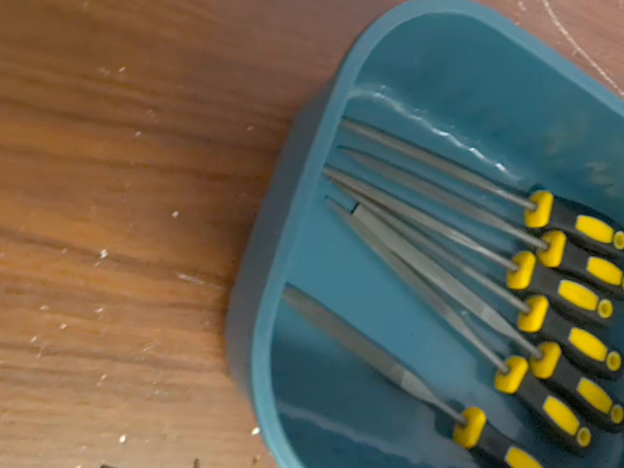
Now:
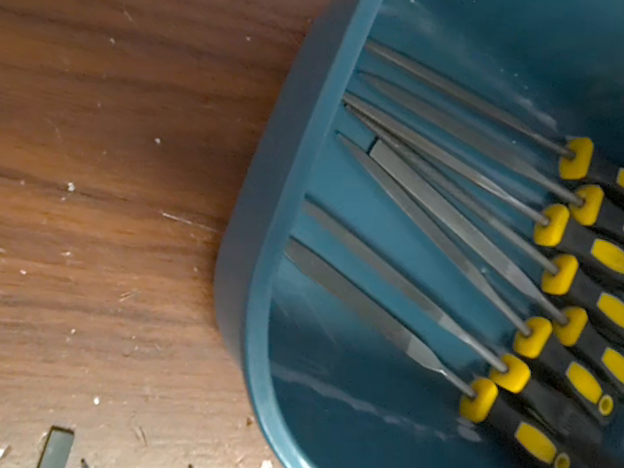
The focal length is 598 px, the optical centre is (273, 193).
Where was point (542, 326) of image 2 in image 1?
[519, 364]
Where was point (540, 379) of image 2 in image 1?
[519, 414]
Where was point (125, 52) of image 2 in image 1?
[148, 142]
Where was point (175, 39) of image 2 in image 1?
[189, 130]
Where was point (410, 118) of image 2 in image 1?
[390, 190]
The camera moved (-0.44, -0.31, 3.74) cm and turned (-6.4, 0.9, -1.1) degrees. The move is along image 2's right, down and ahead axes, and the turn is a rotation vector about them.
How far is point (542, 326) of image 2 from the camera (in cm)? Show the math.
Match in image 1: (519, 364)
Lens distortion: small, but non-square pixels can throw off triangulation
Depth ≈ 25.0 cm
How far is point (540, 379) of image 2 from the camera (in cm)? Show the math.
Match in image 1: (519, 414)
Lens distortion: small, but non-square pixels can throw off triangulation
Depth ≈ 25.2 cm
